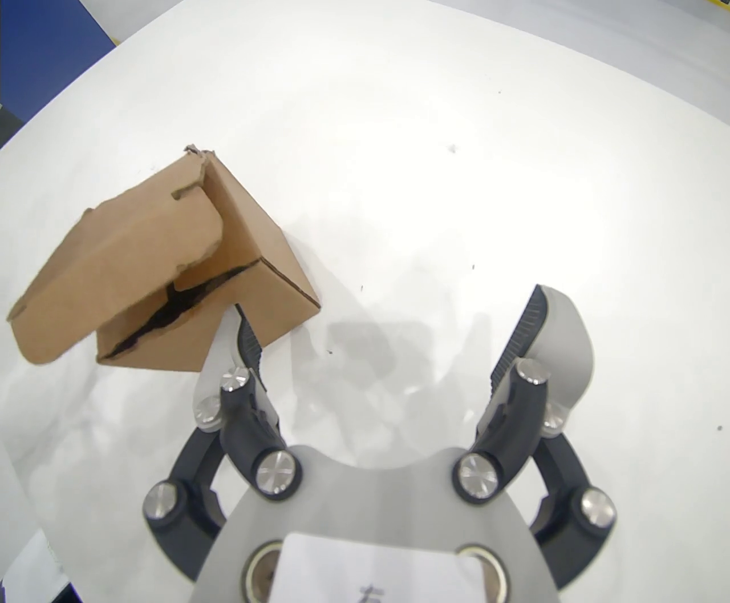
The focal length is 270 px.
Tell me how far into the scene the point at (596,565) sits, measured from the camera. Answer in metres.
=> The point at (596,565) sits about 0.125 m away.
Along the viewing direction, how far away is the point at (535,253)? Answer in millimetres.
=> Approximately 186 mm.
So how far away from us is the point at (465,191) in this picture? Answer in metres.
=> Depth: 0.209 m.
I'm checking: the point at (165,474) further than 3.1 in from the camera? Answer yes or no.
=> yes
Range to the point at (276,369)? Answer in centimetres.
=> The point at (276,369) sits about 17.5 cm away.
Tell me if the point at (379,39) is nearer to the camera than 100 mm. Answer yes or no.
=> no
